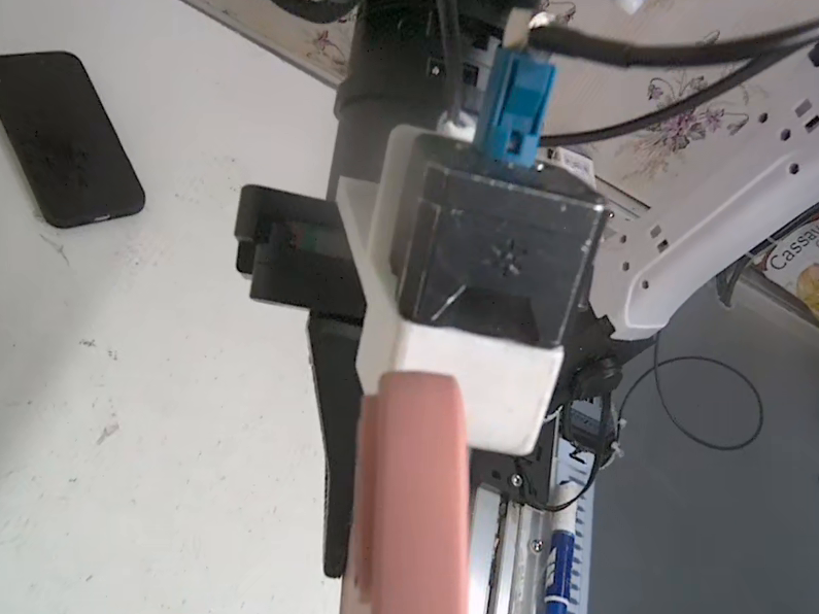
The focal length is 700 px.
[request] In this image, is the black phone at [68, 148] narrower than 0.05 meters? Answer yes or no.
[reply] no
